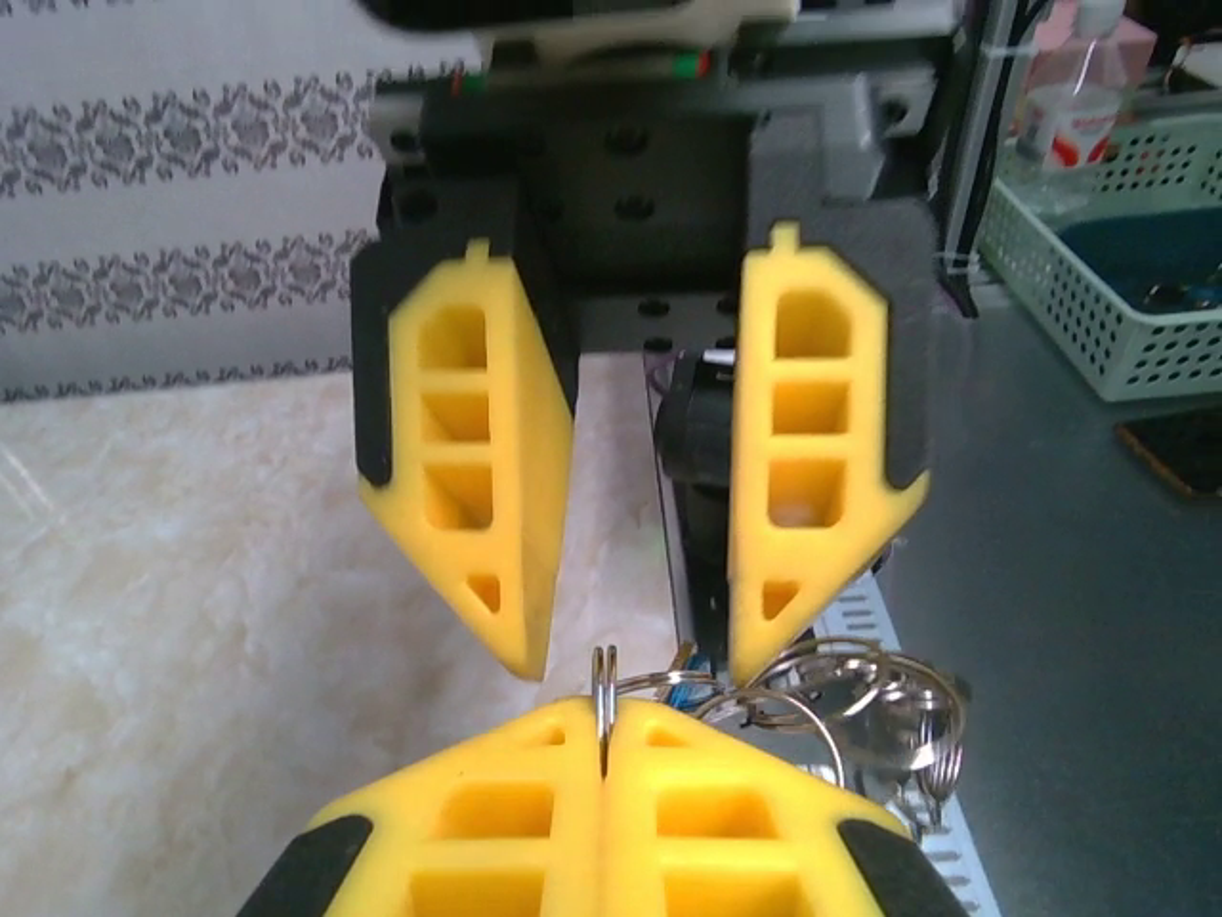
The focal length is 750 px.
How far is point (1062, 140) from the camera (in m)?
0.62
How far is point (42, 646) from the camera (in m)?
0.50
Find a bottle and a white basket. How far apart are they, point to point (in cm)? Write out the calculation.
Bottle: at (1079, 81), depth ≈ 60.2 cm
White basket: at (1131, 354), depth ≈ 53.6 cm
Difference in the image plane ≈ 23.1 cm
Depth difference = 60.2 - 53.6 = 6.6 cm
Distance = √(difference in the image plane² + depth difference²) = √(23.1² + 6.6²) = 24.0 cm
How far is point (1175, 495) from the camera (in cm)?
50.3
